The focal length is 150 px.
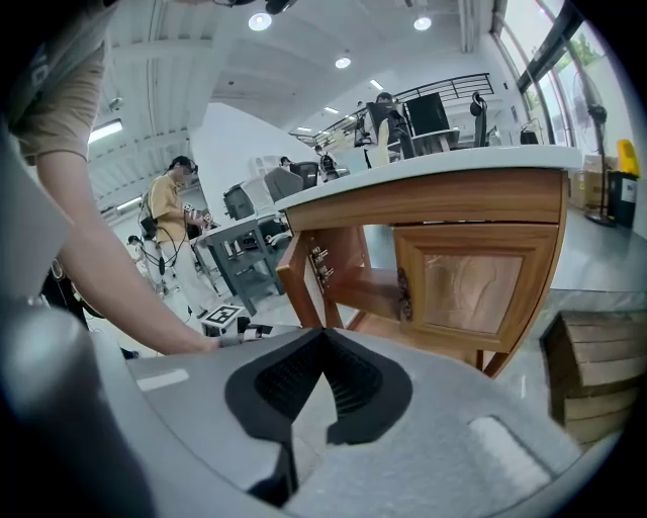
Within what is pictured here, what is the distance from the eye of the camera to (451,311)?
0.773 feet

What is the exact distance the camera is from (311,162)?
1855 mm

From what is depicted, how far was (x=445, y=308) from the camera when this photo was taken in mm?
243

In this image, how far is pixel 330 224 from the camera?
34.2cm

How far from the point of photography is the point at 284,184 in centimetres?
129.0

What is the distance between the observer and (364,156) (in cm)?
48.4

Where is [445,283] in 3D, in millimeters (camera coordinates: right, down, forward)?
(218, 51, 227)

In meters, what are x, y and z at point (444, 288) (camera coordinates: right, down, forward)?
(0.221, 0.061, 0.232)

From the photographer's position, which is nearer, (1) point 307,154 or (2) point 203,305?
(2) point 203,305

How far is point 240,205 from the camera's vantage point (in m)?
2.065

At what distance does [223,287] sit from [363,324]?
1.945m

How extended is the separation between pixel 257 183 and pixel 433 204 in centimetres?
173.8

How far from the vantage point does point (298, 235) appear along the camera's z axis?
1.384 ft

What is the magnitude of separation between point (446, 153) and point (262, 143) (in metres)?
4.342

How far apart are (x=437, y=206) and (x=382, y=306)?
30.9cm

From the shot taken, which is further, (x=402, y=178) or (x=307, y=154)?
(x=307, y=154)

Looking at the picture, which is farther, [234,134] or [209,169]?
[234,134]
